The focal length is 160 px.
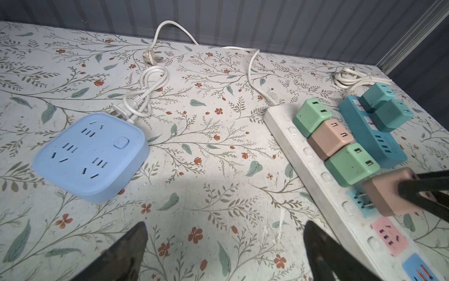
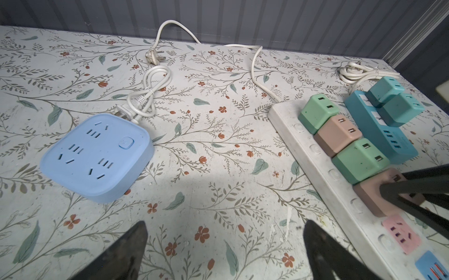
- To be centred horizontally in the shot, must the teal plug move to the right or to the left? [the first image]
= left
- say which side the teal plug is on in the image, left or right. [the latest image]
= right
